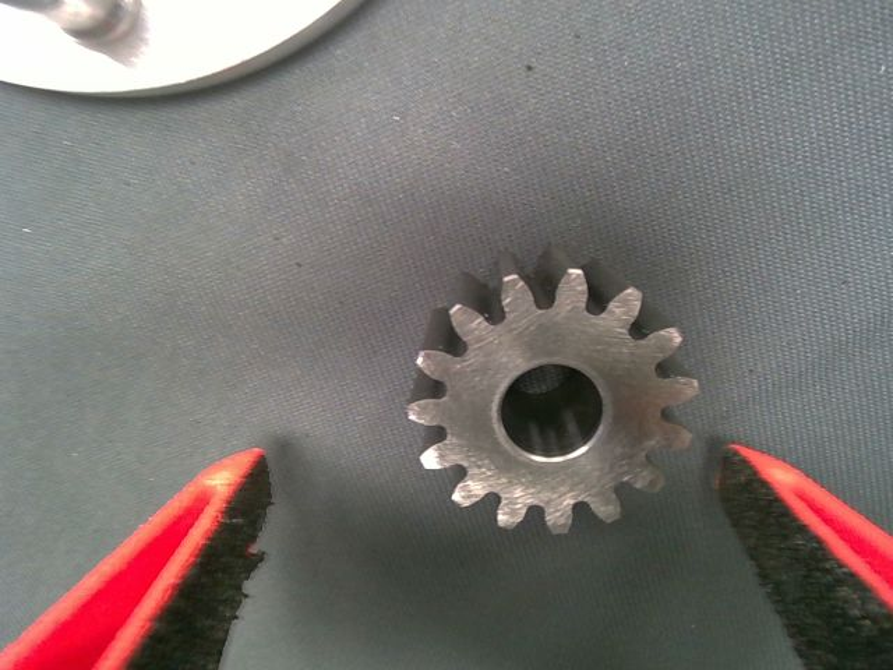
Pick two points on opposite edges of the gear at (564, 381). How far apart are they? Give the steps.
Real span ~ 3.5 cm
Edge pixels: (495, 492), (622, 290)
Span in the image = sqrt((622 - 495)**2 + (492 - 290)**2) = 239 px
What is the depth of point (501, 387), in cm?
7.7
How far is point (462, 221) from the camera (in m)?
0.094
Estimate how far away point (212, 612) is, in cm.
7.4
